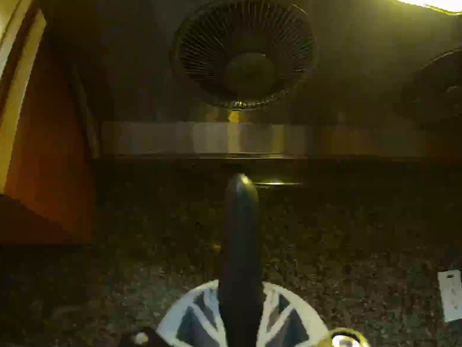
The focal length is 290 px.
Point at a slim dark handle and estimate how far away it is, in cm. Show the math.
Position in the image: (239, 288)
Opposite edges: (218, 289), (262, 289)
Span in pixels = 262 - 218 = 44 px
Physical span ≈ 1.6 cm
Distance = focal length * physical span / span in pixels = 290 * 1.6 / 44 = 10.5 cm
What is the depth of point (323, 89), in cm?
47.0
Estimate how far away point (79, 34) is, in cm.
32.7
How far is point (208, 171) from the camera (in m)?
0.58
